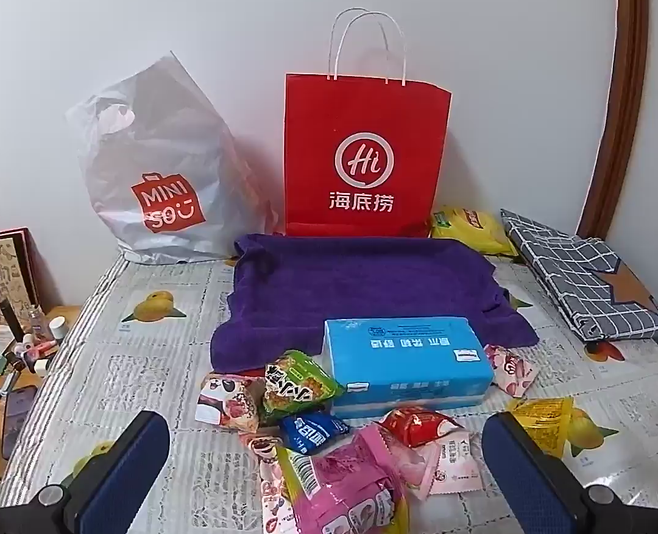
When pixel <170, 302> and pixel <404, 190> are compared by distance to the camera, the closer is pixel <170, 302>.
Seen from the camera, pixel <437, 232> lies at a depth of 0.599 metres.
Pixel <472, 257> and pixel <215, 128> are 0.413 metres apart.
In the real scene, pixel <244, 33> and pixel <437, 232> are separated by 0.458 metres, point to point.
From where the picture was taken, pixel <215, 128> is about 0.456 metres away.
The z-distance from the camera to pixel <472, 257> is 0.546 metres.
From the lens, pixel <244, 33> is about 0.510 metres away.
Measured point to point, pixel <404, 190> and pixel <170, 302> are 0.366 metres apart.
